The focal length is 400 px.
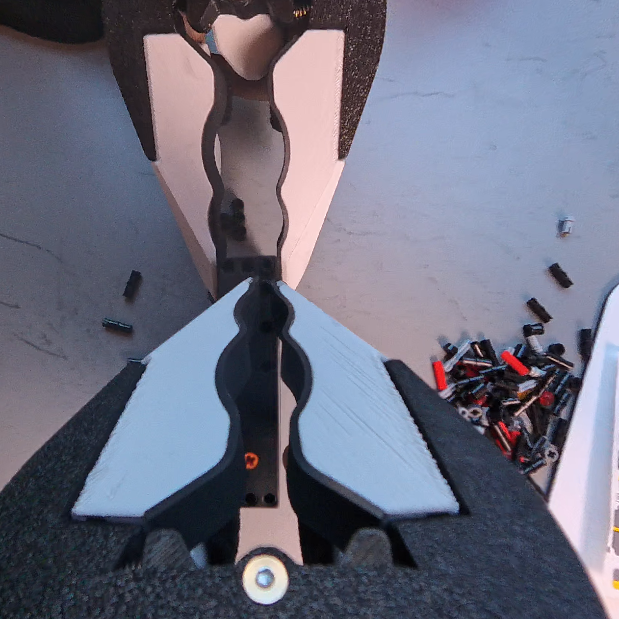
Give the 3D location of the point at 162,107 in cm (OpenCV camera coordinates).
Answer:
(-5.5, -7.4, 14.3)

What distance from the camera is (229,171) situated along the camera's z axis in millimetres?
242

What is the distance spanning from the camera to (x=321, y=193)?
0.16m

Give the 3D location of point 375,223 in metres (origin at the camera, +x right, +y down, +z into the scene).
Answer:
(0.038, -0.052, 0.248)

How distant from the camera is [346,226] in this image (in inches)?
9.66

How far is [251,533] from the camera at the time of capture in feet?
0.68

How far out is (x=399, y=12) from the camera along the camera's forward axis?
275 mm

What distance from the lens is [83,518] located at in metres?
0.06

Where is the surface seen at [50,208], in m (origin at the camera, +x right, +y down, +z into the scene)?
(-0.156, -0.060, 0.224)

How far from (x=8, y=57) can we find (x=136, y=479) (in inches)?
11.86

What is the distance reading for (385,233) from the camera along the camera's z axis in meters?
0.25

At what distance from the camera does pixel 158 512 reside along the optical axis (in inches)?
2.36

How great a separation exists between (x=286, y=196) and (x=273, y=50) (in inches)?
2.31

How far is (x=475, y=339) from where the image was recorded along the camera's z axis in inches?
9.56
